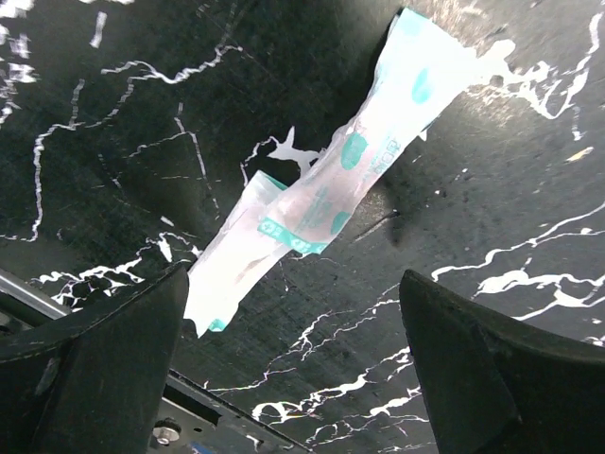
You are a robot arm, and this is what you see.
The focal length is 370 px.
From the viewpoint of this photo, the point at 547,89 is 118 mm away.
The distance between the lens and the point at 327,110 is 127 mm.
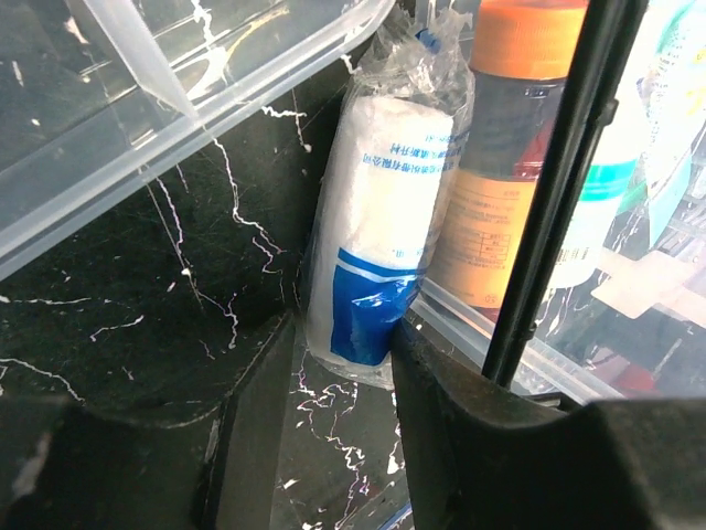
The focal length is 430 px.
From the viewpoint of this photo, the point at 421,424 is 84 mm away.
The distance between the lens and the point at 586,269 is 176 mm.
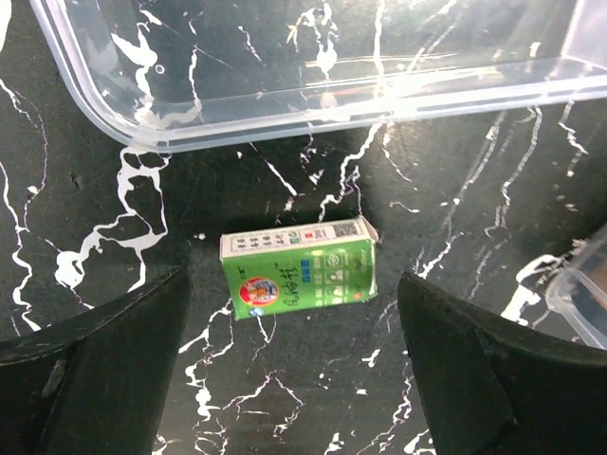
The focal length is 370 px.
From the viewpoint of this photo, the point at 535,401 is 62 mm away.
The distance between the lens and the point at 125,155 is 127 mm.
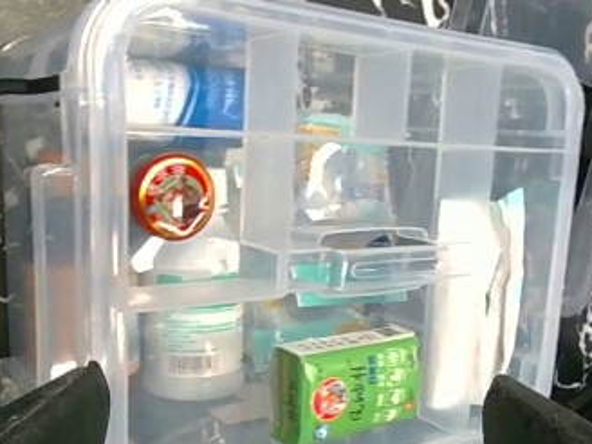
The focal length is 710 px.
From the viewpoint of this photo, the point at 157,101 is 290 mm away.
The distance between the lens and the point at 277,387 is 241 mm.
